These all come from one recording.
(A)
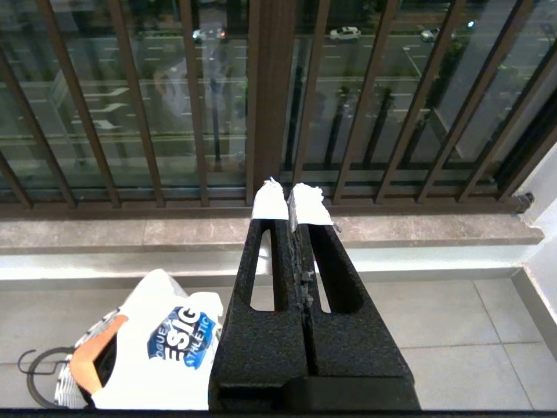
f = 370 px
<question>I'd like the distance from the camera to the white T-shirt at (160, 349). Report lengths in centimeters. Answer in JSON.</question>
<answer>{"value_cm": 74.1}</answer>
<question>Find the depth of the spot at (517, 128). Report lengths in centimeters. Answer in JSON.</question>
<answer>{"value_cm": 97.5}</answer>
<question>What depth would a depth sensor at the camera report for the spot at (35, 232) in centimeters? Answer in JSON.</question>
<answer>{"value_cm": 103.5}</answer>
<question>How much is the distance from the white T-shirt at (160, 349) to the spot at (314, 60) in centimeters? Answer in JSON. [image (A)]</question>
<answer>{"value_cm": 65.2}</answer>
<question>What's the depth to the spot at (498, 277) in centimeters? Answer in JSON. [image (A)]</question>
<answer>{"value_cm": 133.3}</answer>
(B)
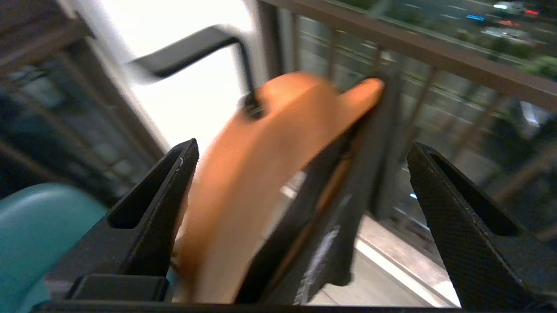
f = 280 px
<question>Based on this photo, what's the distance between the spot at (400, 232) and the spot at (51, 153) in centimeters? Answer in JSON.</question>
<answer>{"value_cm": 129.0}</answer>
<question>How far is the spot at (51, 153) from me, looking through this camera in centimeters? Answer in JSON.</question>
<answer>{"value_cm": 95.8}</answer>
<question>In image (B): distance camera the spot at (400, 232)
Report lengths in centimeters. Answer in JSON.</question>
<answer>{"value_cm": 110.5}</answer>
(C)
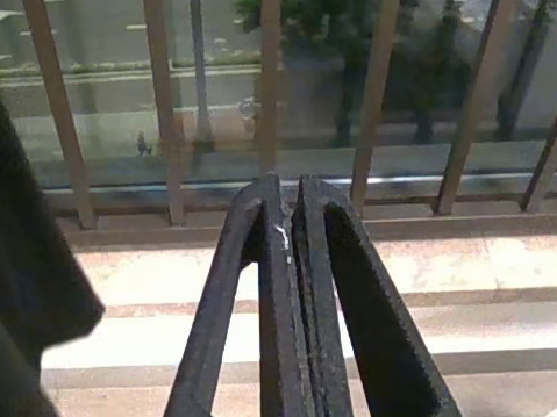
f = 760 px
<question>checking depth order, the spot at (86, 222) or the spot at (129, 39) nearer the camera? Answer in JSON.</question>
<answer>{"value": "spot at (129, 39)"}</answer>
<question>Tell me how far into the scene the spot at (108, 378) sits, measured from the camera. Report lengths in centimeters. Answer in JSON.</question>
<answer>{"value_cm": 122.5}</answer>
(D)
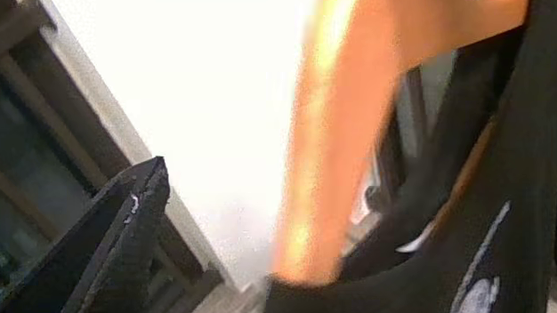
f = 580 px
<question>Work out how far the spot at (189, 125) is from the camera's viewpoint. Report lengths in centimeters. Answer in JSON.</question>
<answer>{"value_cm": 118.8}</answer>
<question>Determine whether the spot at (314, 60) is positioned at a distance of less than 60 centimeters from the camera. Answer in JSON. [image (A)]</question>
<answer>{"value": false}</answer>
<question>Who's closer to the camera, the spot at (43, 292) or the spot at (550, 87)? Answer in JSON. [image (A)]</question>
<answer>{"value": "spot at (550, 87)"}</answer>
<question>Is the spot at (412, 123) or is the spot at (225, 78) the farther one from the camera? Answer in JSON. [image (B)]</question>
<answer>{"value": "spot at (225, 78)"}</answer>
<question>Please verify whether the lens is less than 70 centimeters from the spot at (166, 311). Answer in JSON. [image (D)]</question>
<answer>{"value": false}</answer>
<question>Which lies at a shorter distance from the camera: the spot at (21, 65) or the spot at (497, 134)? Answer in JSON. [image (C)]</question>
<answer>{"value": "spot at (21, 65)"}</answer>
